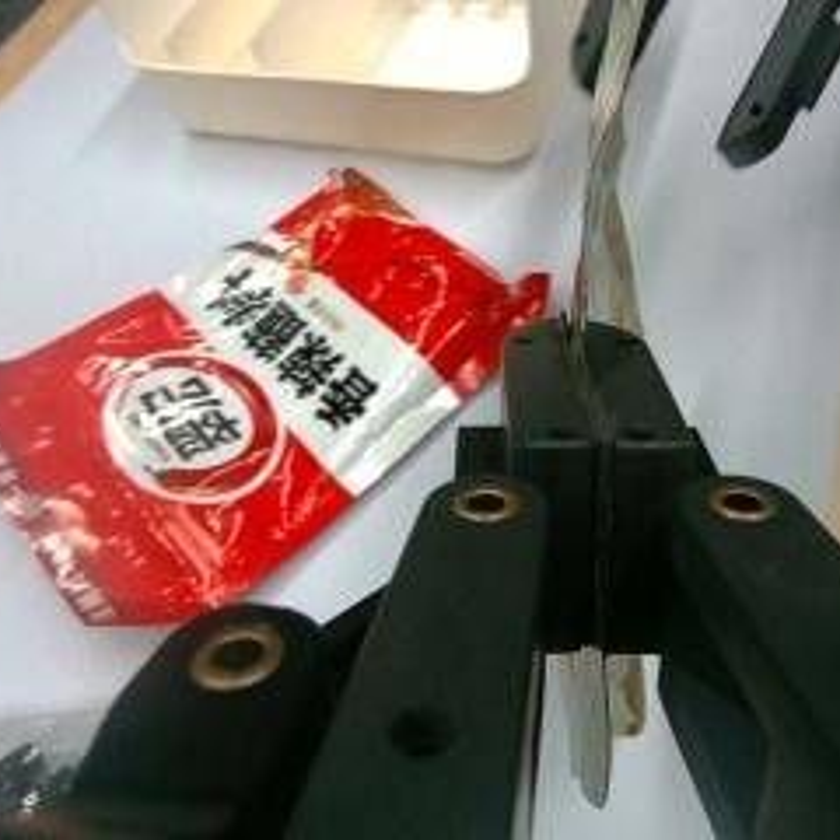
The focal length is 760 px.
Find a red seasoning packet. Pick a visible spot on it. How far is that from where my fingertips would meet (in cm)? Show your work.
Where the fingertips would meet: pixel (551, 387), depth ~ 10.8 cm
Red seasoning packet: pixel (190, 428), depth ~ 31.5 cm
Ahead = object depth - fingertip depth = 31.5 - 10.8 = 20.7 cm
Right of the fingertips ~ -14.1 cm
Down from the fingertips ~ 0.8 cm
Distance = sqrt(ahead**2 + right**2 + down**2) = sqrt(20.7**2 + (-14.1)**2 + 0.8**2) = 25.1 cm
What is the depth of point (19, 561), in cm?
30.2
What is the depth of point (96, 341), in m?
0.34
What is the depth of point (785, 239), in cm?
34.3
